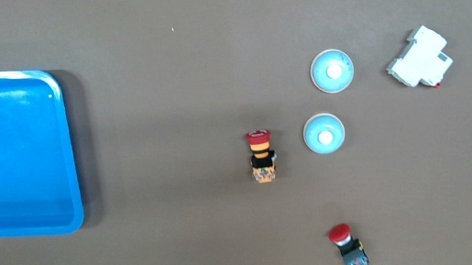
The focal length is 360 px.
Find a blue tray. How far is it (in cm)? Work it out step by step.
Position in the image: (36, 191)
Opposite edges: (38, 71), (38, 234)
Span in the image = 234 - 71 = 163 px
True span ≈ 26.2 cm
Distance from the camera = focal length * true span / span in the image = 360 * 26.2 / 163 = 57.9 cm
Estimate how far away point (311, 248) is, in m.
0.603
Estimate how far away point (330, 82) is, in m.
0.516
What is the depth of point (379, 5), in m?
0.519
